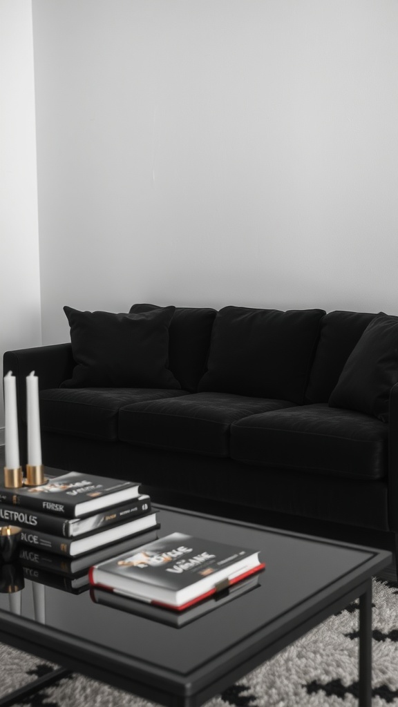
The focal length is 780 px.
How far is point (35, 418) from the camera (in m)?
1.754
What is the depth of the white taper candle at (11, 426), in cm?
172.7
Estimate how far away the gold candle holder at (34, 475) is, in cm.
185.9
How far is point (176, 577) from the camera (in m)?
1.540
